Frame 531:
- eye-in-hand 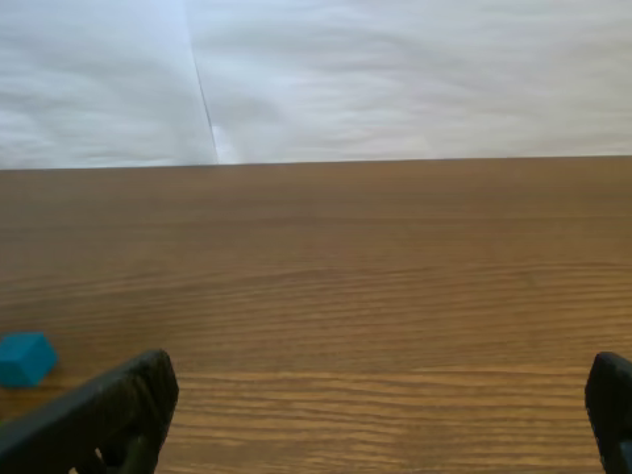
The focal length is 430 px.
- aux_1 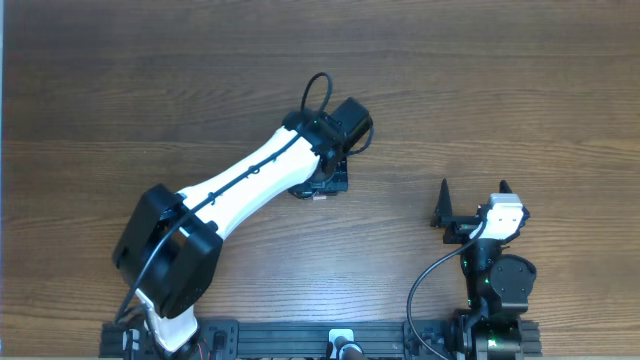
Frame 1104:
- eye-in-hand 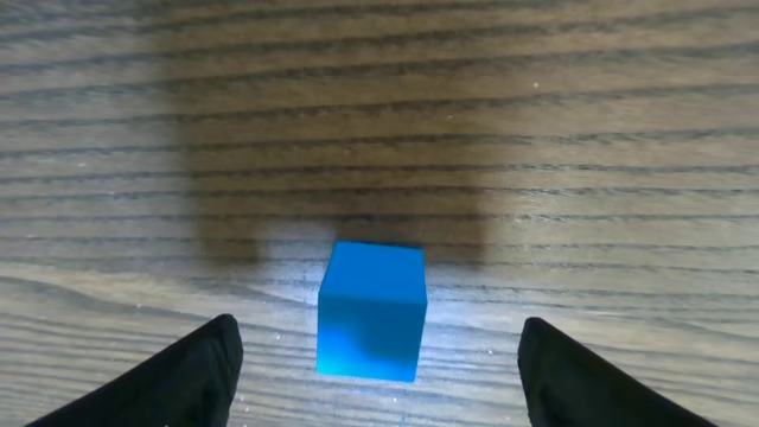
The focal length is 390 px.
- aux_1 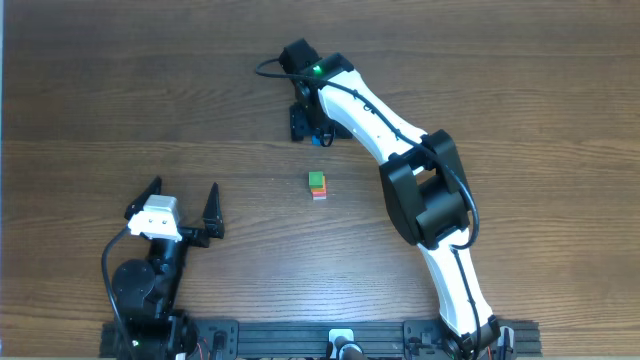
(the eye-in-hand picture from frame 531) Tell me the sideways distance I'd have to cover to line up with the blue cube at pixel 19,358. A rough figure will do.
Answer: 252 mm left
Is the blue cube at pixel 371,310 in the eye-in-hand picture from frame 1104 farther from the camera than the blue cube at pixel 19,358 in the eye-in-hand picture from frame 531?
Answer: no
